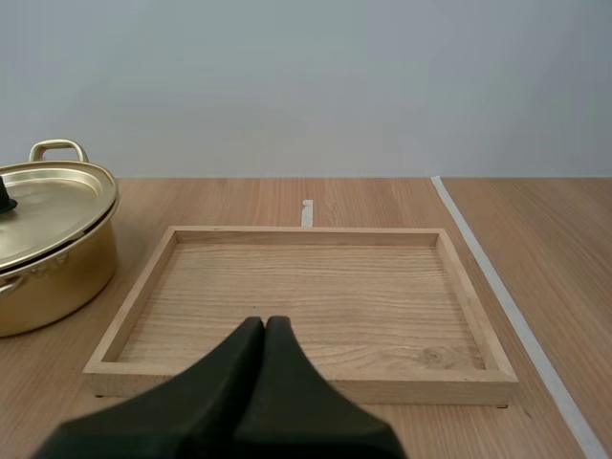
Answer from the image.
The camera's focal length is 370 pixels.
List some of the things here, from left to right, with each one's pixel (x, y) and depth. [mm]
1. gold metal pot: [57, 244], 244 mm
2. wooden tray: [395, 316], 276 mm

